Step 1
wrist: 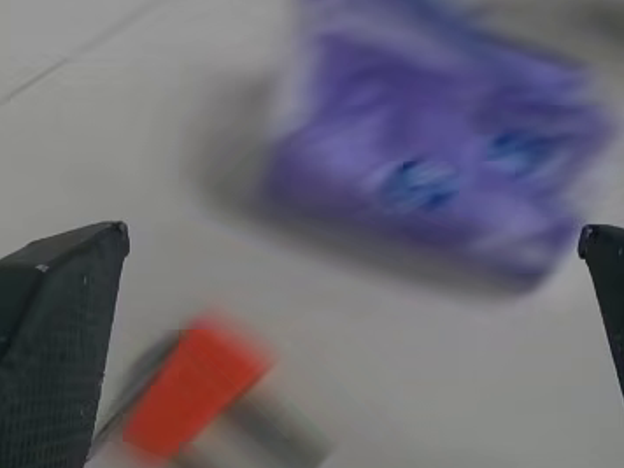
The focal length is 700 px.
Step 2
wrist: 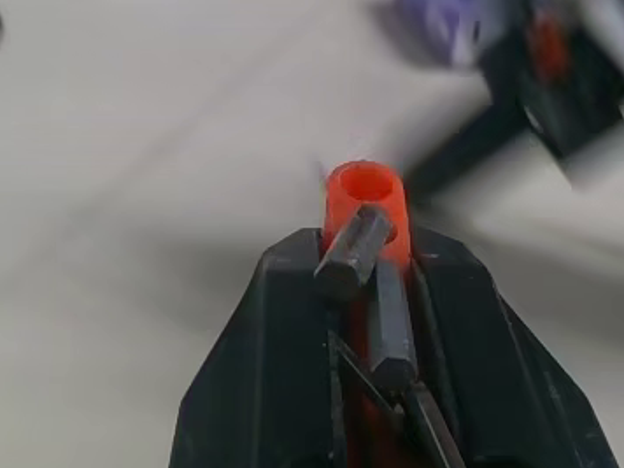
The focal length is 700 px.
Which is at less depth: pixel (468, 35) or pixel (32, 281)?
Pixel (32, 281).
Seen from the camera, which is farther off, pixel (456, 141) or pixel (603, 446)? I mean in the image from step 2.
Pixel (456, 141).
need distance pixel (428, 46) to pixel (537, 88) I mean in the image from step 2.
249 millimetres.
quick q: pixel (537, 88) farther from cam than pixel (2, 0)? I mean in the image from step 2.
No.
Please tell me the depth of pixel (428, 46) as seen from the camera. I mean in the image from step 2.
485 millimetres.
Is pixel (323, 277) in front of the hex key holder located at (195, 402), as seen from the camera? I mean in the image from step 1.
No.
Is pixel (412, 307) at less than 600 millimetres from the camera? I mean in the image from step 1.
Yes.
